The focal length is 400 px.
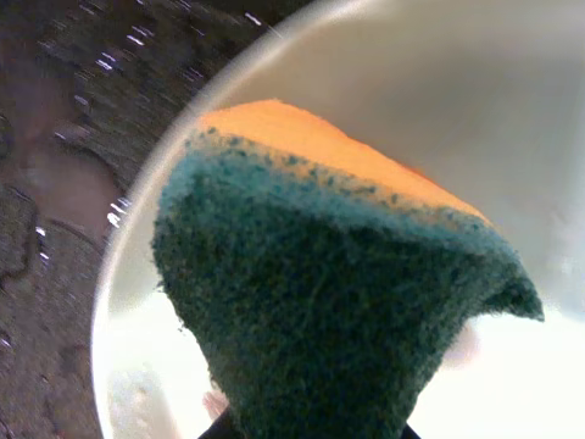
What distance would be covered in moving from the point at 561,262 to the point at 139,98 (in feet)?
0.327

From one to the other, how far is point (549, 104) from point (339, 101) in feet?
0.134

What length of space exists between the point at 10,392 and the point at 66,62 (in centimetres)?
10.4

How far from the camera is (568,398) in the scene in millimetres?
89

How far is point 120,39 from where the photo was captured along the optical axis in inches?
3.50

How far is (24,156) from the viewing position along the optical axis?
0.337ft

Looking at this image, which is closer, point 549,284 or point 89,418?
point 549,284

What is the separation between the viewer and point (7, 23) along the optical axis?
94 mm

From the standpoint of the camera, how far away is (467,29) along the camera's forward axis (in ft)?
0.243

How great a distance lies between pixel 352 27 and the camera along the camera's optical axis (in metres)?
0.078

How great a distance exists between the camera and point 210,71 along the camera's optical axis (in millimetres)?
86

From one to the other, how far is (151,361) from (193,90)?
68 mm

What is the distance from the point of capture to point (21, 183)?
105 mm

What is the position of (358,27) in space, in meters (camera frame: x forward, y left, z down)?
(0.078, -0.013, -0.038)

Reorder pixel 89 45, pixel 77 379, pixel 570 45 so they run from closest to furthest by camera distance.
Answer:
pixel 570 45 → pixel 89 45 → pixel 77 379

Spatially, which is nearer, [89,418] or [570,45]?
[570,45]

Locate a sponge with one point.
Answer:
(333, 306)

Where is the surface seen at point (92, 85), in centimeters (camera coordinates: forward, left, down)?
(9.3, 4.6, -3.1)
